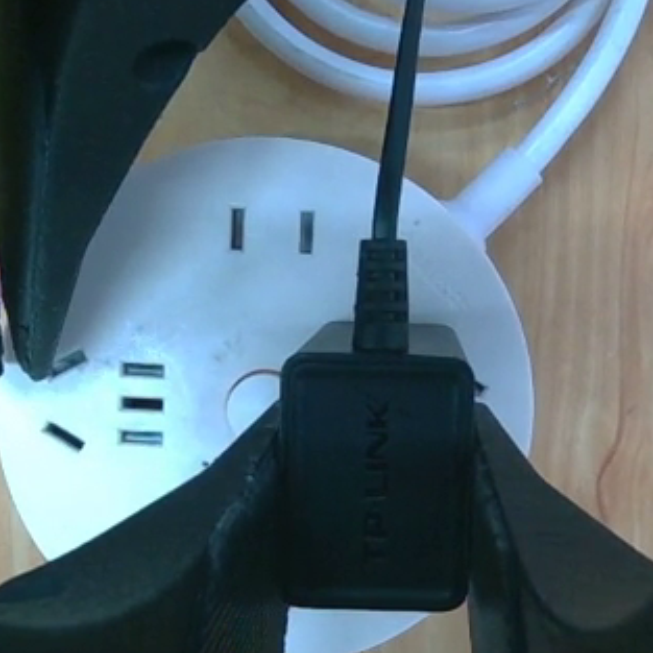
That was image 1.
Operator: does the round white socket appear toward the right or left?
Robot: Left
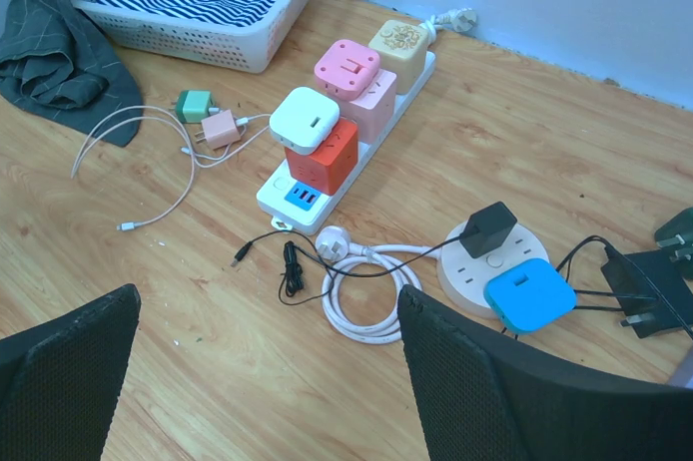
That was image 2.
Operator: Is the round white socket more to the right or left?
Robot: Right
